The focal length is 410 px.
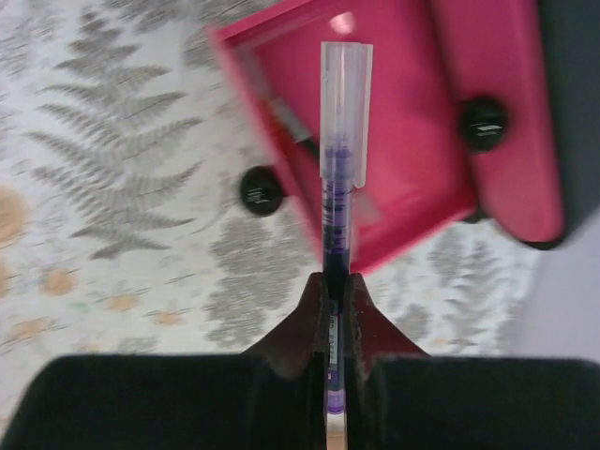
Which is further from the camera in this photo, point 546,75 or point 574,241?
point 574,241

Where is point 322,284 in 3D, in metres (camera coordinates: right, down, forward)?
(0.007, 0.018, 0.124)

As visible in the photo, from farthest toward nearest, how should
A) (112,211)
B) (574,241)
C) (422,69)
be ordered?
(574,241) → (112,211) → (422,69)

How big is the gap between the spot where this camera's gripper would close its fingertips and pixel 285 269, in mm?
212

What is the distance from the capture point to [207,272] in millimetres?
328

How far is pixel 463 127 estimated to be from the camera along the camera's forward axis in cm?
19.8

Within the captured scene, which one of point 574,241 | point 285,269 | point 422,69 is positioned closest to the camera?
point 422,69

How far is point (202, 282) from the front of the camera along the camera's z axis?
328 mm

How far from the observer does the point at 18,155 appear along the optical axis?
10.06 inches

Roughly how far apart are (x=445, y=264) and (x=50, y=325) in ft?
1.22

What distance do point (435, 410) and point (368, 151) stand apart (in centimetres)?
25.6

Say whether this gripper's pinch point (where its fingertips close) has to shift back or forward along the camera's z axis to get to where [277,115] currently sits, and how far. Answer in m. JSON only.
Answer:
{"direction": "forward", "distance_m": 0.087}

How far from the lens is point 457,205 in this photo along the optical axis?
0.946 ft

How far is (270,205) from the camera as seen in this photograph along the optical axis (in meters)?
0.24

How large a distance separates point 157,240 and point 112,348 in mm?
89

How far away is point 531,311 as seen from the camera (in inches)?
21.10

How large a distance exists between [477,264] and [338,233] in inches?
15.90

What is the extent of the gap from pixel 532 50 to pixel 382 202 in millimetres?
143

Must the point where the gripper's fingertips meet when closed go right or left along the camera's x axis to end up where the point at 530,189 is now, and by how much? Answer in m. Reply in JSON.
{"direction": "right", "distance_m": 0.114}

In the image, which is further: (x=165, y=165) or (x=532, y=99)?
(x=165, y=165)

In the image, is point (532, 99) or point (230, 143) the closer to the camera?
point (532, 99)

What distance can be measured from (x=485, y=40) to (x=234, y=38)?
121 millimetres

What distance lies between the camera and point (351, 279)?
5.00 inches

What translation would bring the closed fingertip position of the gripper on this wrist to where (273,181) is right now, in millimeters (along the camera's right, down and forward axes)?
(-29, -45, 88)

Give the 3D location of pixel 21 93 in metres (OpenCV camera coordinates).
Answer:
(-0.159, -0.075, 0.247)

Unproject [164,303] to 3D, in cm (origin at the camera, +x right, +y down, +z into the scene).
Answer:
(-10.3, 6.0, 32.0)

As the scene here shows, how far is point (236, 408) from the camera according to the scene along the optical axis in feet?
0.10
